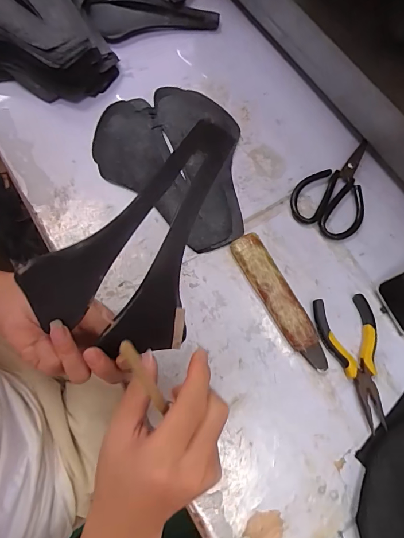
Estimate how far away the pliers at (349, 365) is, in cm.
41.8
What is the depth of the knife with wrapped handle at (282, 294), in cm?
44.0
